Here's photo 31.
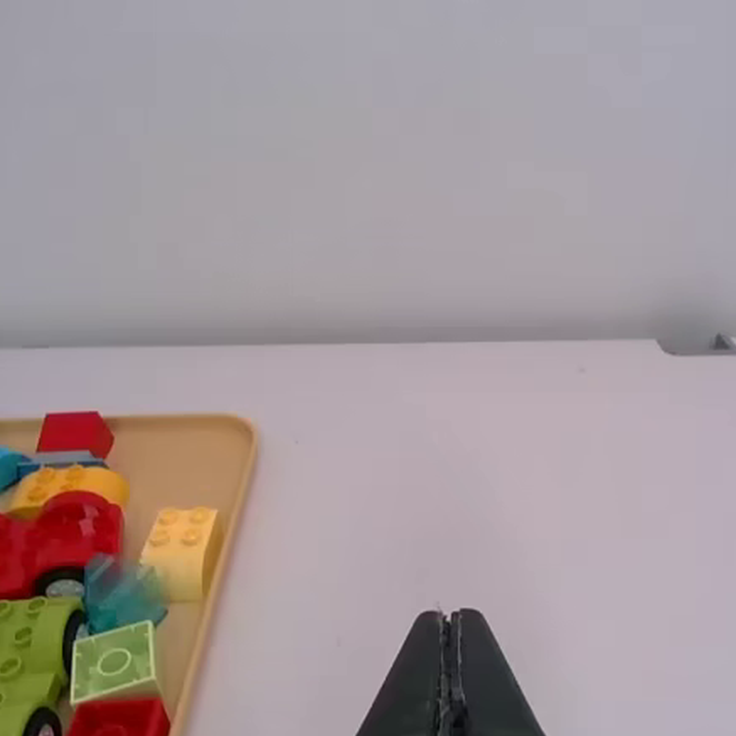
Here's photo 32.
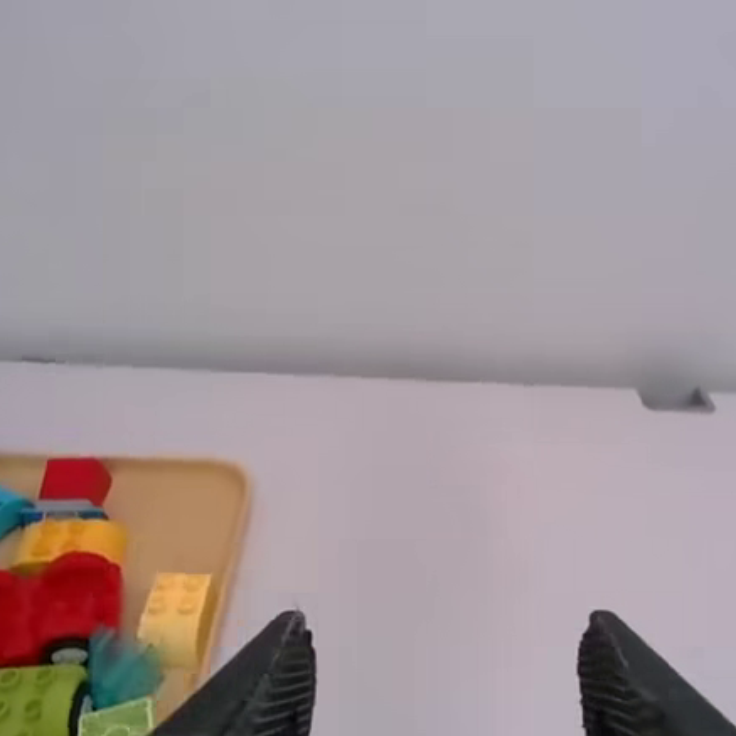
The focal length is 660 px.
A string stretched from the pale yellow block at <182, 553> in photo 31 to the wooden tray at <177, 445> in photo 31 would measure 125 mm.
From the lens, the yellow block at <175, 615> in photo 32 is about 360 mm away.
